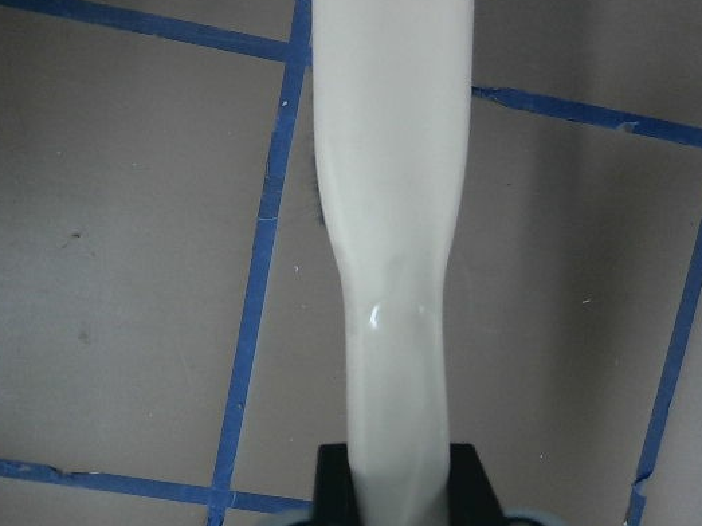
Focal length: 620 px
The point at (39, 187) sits 31.3 centimetres from the camera.
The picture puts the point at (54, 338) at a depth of 32.3 centimetres.
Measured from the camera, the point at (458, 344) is 34.2 centimetres away.
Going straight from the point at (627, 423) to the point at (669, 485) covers 4.8 centimetres.
